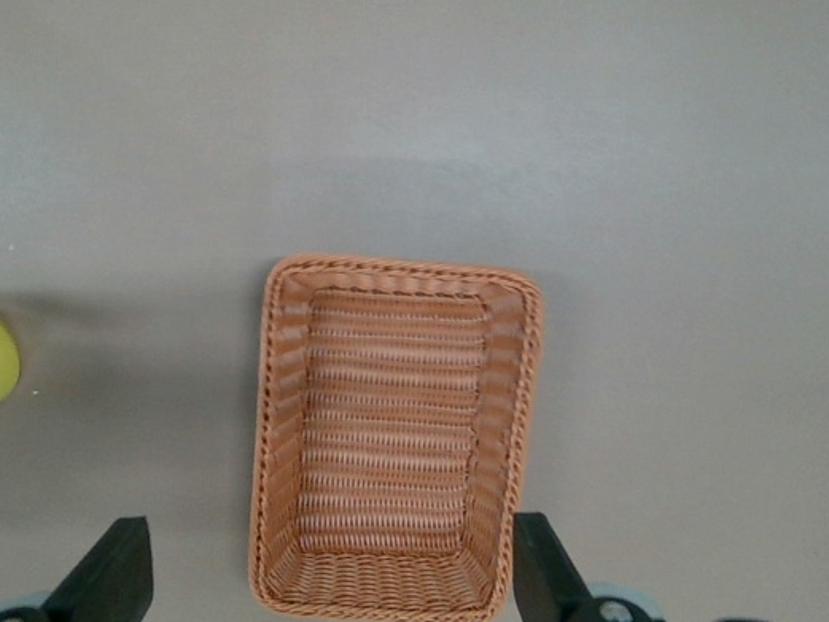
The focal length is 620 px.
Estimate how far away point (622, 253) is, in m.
0.587
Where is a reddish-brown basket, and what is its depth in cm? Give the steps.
Pixel: (398, 366)
Edge pixels: (384, 619), (405, 263)
Apparent size = √((405 − 384)² + (619 − 263)²) = 357 px
True size ≈ 33.2 cm
Distance from the camera = focal length × true size / apparent size = 620 × 33.2 / 357 = 57.7 cm
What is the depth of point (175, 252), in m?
0.587
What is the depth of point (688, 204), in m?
0.580
